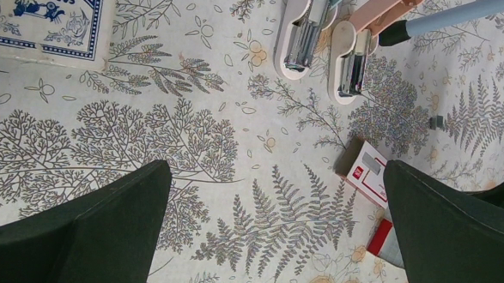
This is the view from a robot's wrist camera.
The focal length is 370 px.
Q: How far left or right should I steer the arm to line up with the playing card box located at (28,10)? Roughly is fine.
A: left: 5 in
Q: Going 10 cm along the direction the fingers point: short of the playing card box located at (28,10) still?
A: no
